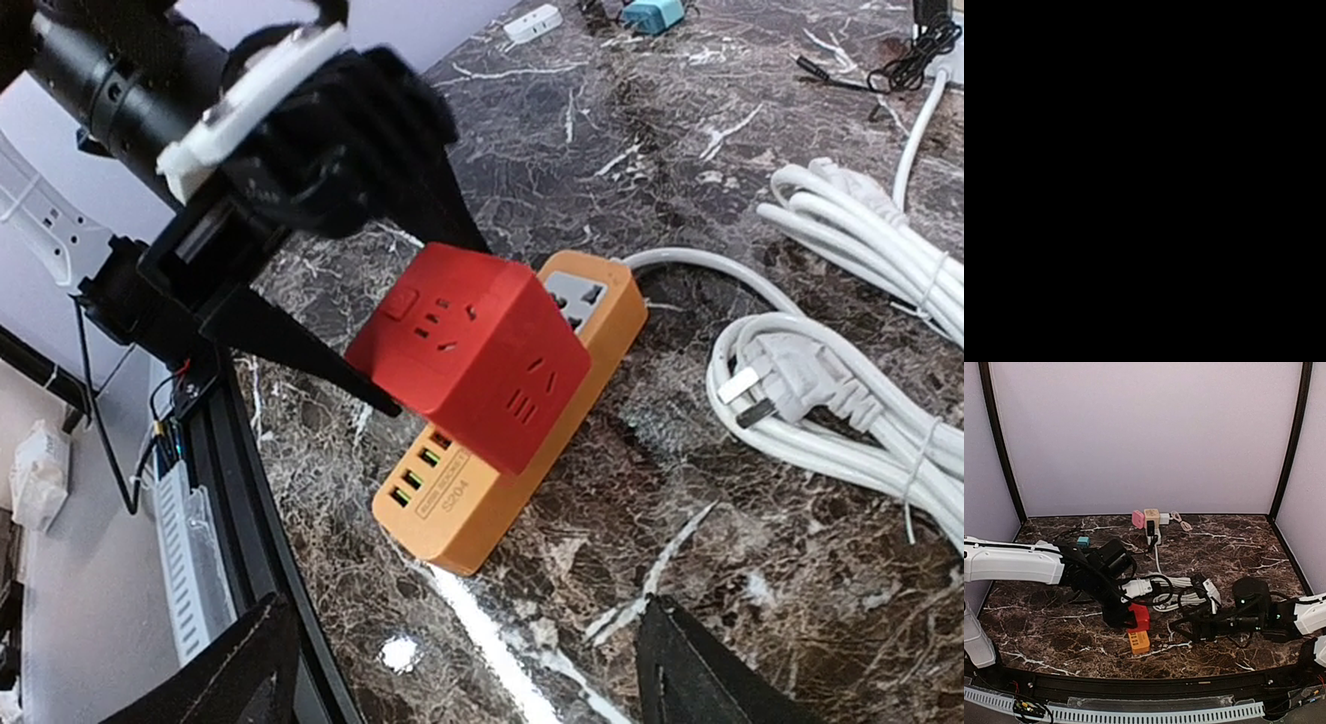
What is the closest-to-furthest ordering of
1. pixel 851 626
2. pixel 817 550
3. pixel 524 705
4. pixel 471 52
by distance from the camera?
pixel 851 626 < pixel 817 550 < pixel 524 705 < pixel 471 52

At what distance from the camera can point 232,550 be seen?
11.98 inches

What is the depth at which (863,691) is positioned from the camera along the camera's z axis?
113 mm

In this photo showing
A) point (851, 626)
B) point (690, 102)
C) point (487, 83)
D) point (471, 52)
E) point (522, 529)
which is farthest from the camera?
point (471, 52)

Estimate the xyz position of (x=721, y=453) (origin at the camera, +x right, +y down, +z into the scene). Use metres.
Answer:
(0.102, 0.036, 0.189)

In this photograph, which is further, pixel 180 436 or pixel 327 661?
pixel 180 436

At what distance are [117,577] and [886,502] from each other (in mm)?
533

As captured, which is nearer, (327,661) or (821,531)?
(821,531)

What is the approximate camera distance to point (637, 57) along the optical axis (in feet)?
1.245

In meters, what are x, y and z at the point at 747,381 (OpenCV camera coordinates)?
(0.104, 0.006, 0.173)

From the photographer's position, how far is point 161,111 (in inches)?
5.22

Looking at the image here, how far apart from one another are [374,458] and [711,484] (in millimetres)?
179

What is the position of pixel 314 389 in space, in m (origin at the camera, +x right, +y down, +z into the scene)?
(-0.107, 0.018, 0.349)

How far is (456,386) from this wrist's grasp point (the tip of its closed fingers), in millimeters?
77

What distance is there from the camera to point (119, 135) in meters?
0.136

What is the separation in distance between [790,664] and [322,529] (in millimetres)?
240

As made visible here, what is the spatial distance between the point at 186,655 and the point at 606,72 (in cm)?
55.3

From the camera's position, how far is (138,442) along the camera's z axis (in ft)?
1.536

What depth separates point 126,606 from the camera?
0.335 meters

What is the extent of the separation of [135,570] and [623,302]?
42.4 cm

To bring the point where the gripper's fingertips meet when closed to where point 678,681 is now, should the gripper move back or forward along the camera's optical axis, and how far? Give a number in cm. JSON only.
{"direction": "back", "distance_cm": 2.1}

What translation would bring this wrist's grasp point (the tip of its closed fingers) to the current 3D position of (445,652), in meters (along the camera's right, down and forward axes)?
(-0.010, 0.073, 0.107)

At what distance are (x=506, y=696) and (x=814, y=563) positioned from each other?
0.128 meters

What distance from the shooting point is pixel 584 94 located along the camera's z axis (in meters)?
0.386

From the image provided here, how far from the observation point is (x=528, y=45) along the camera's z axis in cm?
50.4

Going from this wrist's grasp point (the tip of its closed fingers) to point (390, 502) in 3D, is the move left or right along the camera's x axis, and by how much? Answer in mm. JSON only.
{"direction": "left", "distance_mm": 34}

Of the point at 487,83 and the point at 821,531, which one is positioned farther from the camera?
the point at 487,83
